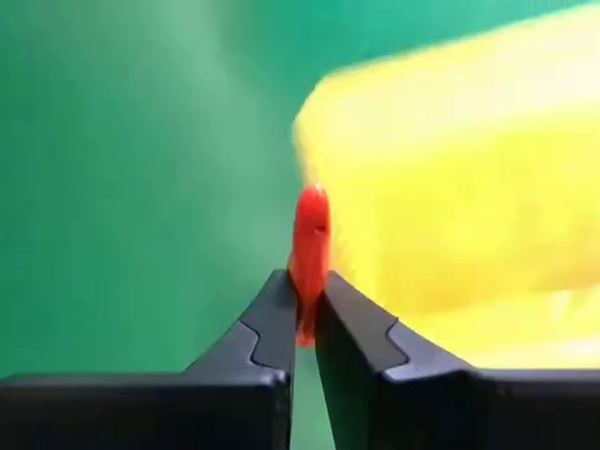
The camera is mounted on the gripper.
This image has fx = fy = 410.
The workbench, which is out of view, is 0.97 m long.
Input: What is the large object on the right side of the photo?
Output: a yellow basket or bin
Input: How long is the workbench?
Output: 0.97 m
Input: Please report the distance between the lens and the spot at x=510, y=185. Report lengths in cm.
Output: 20 centimetres
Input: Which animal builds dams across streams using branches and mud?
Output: a beaver
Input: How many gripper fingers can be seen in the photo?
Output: There are two gripper fingers.
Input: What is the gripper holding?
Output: a small red object
